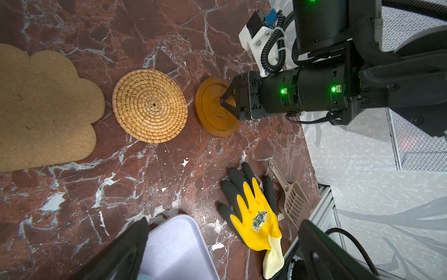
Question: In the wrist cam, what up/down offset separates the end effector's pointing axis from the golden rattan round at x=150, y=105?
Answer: Up 2.4 centimetres

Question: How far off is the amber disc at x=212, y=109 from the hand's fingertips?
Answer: ~23.0 centimetres

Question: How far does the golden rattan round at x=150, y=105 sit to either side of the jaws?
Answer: Left 10.7 centimetres

